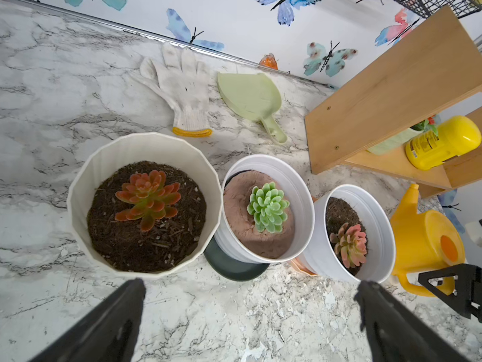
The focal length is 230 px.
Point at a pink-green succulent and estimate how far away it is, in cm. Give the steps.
Location: (349, 243)
Edges: (341, 227), (361, 263)
Apparent span = √((361 − 341)² + (263 − 227)²) = 41 px
True span ≈ 5.8 cm
Depth = focal length × true span ÷ apparent span = 230 × 5.8 ÷ 41 = 32.5 cm
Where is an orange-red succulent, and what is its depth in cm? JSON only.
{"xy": [147, 198], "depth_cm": 23.8}
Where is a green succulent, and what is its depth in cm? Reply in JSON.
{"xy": [266, 207], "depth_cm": 28.5}
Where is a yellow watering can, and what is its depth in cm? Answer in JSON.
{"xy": [425, 237], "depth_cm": 36.8}
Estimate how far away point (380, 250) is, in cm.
35.0
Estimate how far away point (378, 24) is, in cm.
57.0
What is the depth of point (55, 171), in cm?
30.6
